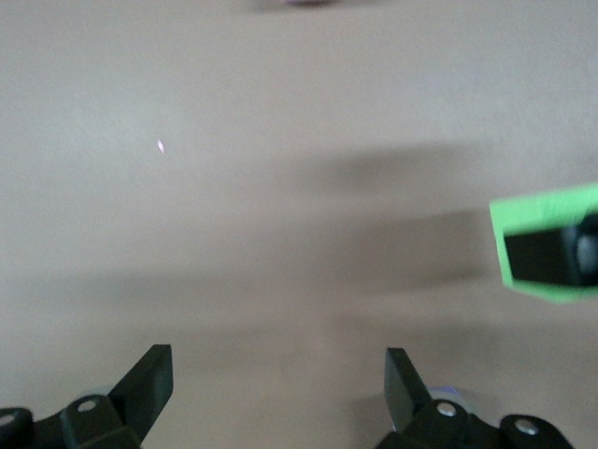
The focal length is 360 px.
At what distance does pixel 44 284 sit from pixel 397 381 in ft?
1.21

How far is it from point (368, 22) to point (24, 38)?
325 mm

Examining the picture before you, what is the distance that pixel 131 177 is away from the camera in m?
0.34

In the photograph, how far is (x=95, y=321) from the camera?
14.01 inches

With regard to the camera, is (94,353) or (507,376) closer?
(507,376)

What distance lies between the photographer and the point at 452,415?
102mm

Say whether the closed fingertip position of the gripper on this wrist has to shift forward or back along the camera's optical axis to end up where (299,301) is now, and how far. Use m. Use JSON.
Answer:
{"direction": "forward", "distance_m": 0.175}

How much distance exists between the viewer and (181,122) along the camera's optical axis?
13.29 inches

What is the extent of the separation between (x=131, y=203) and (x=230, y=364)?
18.1 centimetres

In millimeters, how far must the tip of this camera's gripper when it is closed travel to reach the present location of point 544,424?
102

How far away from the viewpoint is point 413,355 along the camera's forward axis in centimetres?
33.3

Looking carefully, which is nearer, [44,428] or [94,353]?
[44,428]

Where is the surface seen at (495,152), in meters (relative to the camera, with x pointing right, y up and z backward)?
(0.174, 0.069, -0.323)

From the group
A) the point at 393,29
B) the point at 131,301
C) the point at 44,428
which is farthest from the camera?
the point at 131,301

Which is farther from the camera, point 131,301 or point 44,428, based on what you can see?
point 131,301

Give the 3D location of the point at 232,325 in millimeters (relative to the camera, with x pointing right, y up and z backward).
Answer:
(-67, -93, -346)

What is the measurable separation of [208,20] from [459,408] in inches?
14.09

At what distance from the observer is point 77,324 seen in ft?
1.17

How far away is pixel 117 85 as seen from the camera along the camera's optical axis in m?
0.34

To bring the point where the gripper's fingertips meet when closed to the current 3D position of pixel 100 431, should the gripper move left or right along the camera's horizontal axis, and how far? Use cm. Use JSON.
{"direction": "left", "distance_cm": 4.0}

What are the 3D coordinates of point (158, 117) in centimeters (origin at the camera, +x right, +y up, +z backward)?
(-13.5, 10.4, -33.9)

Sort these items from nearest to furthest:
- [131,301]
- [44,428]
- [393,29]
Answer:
[44,428] < [393,29] < [131,301]

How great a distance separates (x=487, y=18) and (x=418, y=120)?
106 mm

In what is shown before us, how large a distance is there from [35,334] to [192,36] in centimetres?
33.0

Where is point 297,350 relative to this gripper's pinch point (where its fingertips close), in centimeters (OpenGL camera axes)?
(0.6, -5.3, -17.8)

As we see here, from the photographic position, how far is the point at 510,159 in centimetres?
32.3

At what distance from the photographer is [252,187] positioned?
336 mm
